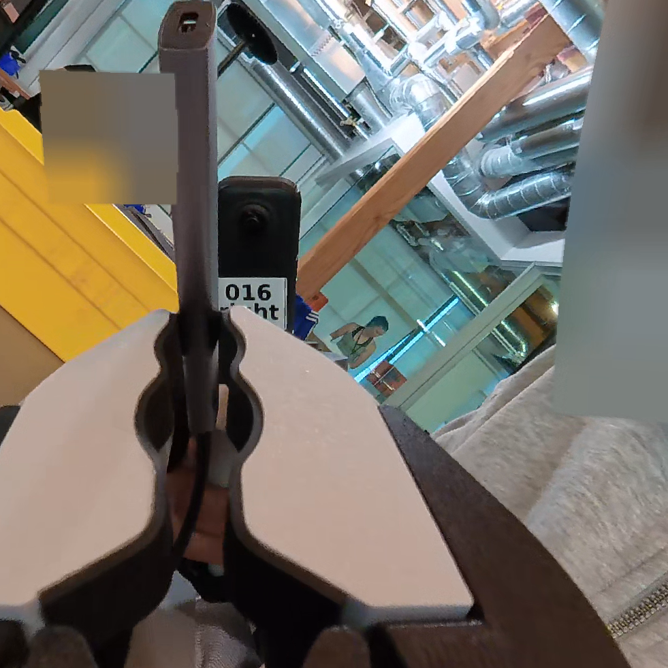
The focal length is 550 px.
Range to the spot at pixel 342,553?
7.1 cm
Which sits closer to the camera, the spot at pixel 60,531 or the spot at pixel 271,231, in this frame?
the spot at pixel 60,531
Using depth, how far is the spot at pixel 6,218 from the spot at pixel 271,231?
21.4 cm
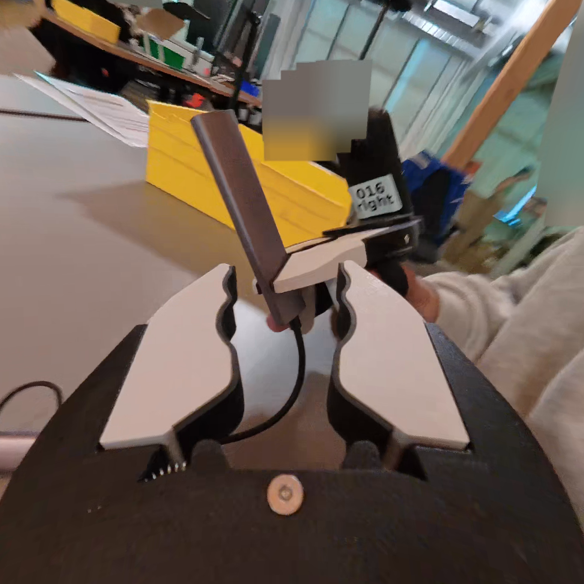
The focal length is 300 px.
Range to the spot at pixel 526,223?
402.6 cm
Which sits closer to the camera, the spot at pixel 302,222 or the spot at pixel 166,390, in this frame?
the spot at pixel 166,390
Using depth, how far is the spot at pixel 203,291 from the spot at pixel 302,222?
30.0 cm
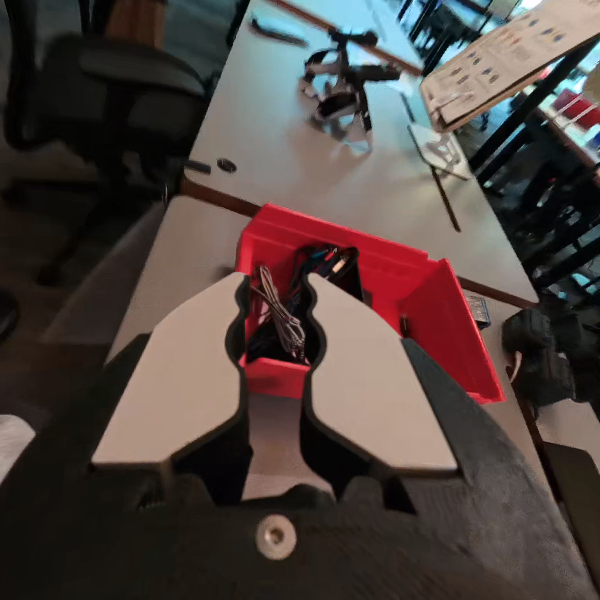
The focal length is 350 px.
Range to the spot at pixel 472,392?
42.1 cm
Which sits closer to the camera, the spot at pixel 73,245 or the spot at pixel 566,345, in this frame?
the spot at pixel 566,345
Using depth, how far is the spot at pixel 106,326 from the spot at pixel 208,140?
54.0 cm
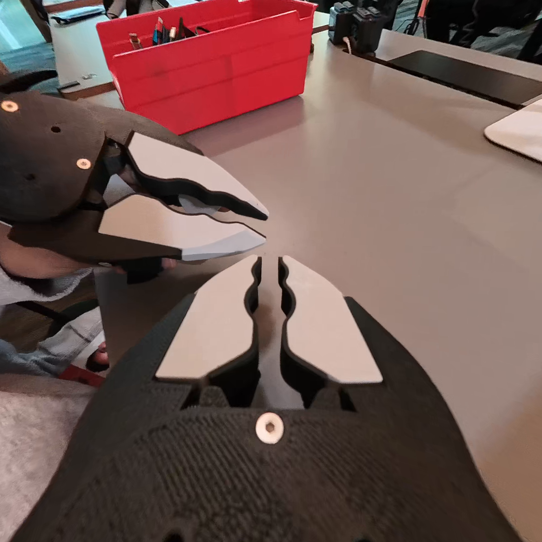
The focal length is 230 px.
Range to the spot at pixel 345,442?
4.8 cm
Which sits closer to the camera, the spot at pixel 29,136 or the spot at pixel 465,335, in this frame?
the spot at pixel 29,136
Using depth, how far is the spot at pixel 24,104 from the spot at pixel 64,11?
154.6 cm
